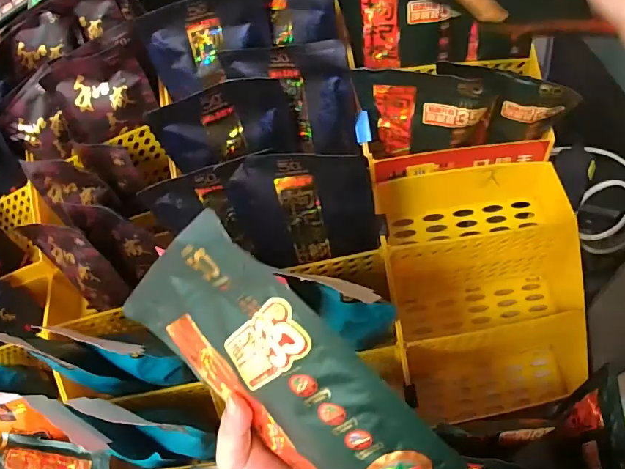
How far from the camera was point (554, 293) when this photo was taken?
0.594 meters

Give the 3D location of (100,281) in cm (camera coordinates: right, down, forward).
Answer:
(-27.9, 4.8, 53.9)

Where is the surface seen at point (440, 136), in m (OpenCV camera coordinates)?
(0.148, -0.121, 0.518)

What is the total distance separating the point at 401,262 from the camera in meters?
0.567

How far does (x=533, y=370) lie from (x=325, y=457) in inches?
19.45

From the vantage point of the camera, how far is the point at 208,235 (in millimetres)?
190

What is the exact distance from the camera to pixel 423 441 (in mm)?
228

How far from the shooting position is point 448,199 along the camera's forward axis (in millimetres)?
616

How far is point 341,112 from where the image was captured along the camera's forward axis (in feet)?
1.774

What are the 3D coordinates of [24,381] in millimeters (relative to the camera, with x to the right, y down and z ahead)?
(-464, 193, 570)

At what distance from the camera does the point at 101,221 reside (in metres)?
0.518

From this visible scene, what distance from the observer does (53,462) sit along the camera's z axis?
533 millimetres

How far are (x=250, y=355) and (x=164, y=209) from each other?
304mm

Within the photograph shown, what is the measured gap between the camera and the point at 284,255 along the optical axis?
548 mm
